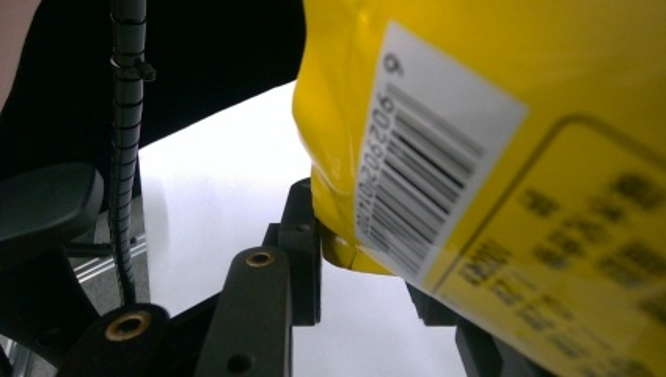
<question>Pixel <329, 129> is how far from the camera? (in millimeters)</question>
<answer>Looks like 78 millimeters.</answer>
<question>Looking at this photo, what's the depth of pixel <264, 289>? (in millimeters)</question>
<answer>Somewhere near 67 millimeters.</answer>
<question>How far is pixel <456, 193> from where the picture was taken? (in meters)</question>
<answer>Roughly 0.050 meters.</answer>
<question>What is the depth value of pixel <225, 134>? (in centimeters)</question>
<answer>Close to 38.2 centimeters.</answer>
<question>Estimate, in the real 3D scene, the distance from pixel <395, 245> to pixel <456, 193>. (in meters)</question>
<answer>Estimated: 0.020 meters.</answer>
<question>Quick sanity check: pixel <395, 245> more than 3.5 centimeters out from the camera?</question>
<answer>yes</answer>
